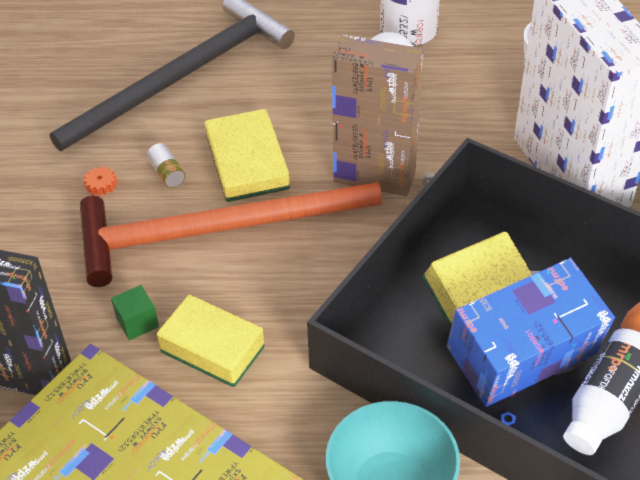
Which is the far one, the box located at <375, 113> or the bottle located at <606, 393>? Reply in plain English.
Comparing the box located at <375, 113> with the bottle located at <606, 393>, the object at greater depth is the box.
From this vantage point, how far off is the surface at <535, 113>? Measure in cm. Reply in plain English.
From the lens, the surface at <535, 113> is about 123.7 centimeters away.
how far is it the surface at <209, 180> to the sponge located at <211, 340>
Measure in cm. Reply in plain English.
The 3D distance between the surface at <209, 180> and the sponge located at <211, 340> comes to 25.3 centimeters.
What is the depth value of the sponge located at <211, 340>? Measure in cm. Reply in plain English.
Seen from the camera, the sponge located at <211, 340> lies at a depth of 108.7 centimeters.
What's the range from the camera to the surface at <336, 466>? Measure in cm. Reply in plain English.
The range from the camera to the surface at <336, 466> is 100.0 centimeters.
Find the real distance, not the image one, between the box located at <375, 113> and the bottle located at <606, 393>. Measure in cm. Reply in plain English.
Measured in 3D, the distance from the box located at <375, 113> to the bottle located at <606, 393> is 38.2 centimeters.
how far away is the surface at <209, 180> from the camera in this shot
Measure in cm. Reply in plain English.
The camera's distance to the surface at <209, 180> comes out to 127.7 centimeters.
Who's farther from the camera here, the surface at <93, 197> or the surface at <378, 21>? Reply in plain English.
Measured from the camera, the farther of the surface at <93, 197> and the surface at <378, 21> is the surface at <378, 21>.
